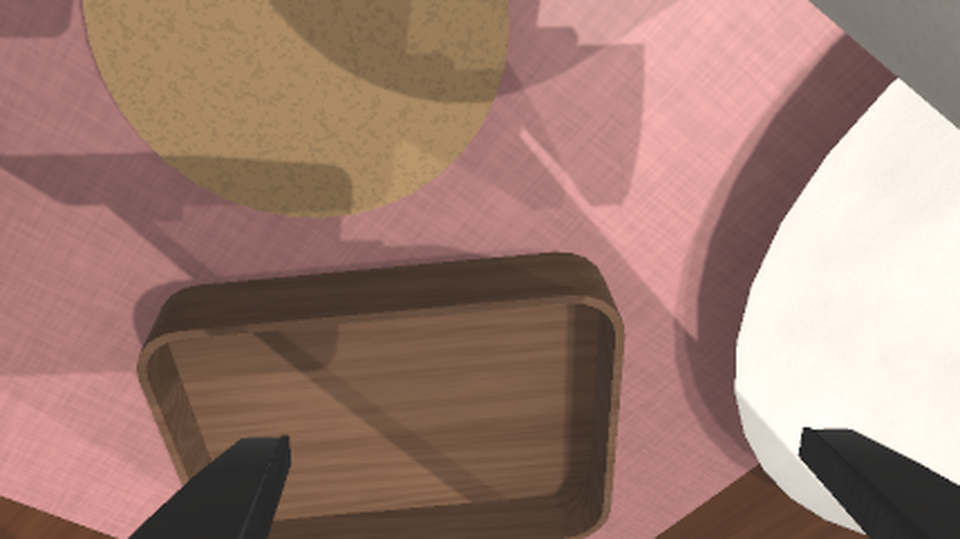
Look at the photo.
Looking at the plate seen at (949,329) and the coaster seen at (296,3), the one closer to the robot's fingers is the coaster.
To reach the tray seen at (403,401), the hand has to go left.
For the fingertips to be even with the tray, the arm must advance 80 millimeters.
